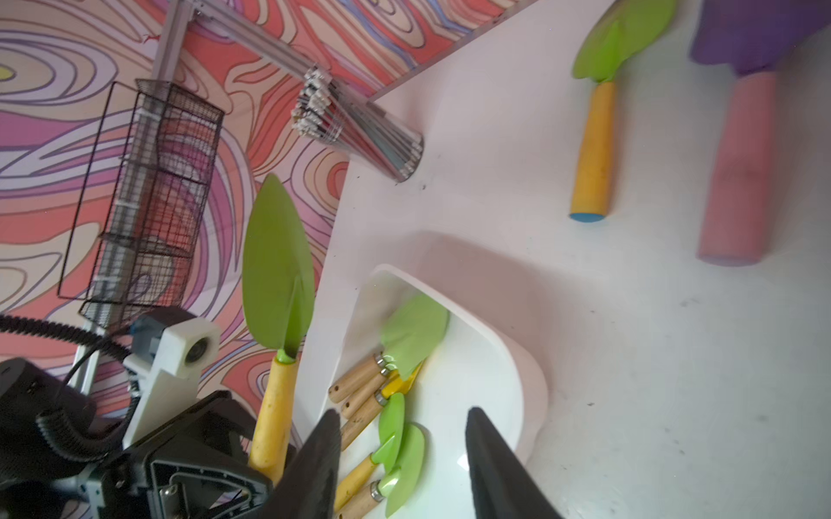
(1) If the picture were rotated 270 degrees clockwise, would the pointed green shovel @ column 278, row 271 appear below or above the handle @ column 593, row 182?
a. below b. above
Solution: a
(2) If this photo were printed as a transparency, would the pointed green shovel appear on the left or right when viewed face-down?
a. left b. right
Solution: b
(3) To narrow the gap between the handle and the blade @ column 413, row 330 by nudging only the blade, which side of the blade do you touch, right or left, in the camera's view?
a. left b. right
Solution: a
(4) A scanner reads this picture one horizontal line at a time, beginning with the top line. Which of the blade or the handle does it reach first?
a. the handle b. the blade
Solution: a
